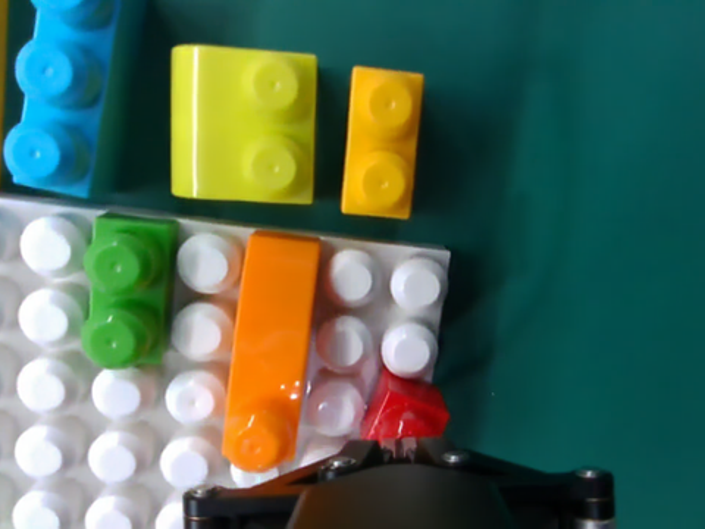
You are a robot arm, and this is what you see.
Seen from the wrist camera, is moving the orange block near (270, 348) toward the red block near (406, 409) a move to the right or to the left?
right
Is the orange block near (270, 348) narrow enough to grasp if the fingers open to 0.016 m?
No.
